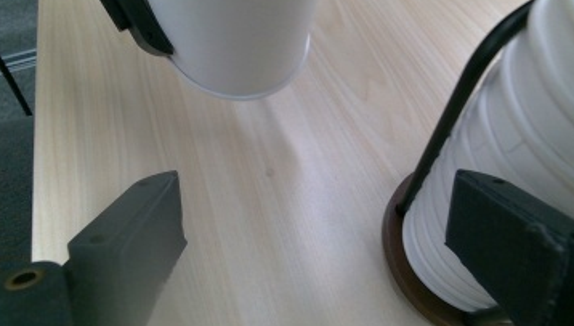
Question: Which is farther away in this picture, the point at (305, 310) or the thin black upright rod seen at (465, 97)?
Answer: The point at (305, 310), by depth.

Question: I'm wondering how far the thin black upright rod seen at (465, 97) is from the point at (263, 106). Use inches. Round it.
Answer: 6in or so.

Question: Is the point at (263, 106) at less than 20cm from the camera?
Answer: No.

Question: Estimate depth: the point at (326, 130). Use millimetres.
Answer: Its depth is about 249mm.

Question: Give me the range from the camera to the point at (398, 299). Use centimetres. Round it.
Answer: That's 19cm.

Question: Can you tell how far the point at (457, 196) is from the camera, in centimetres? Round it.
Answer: Close to 9cm.

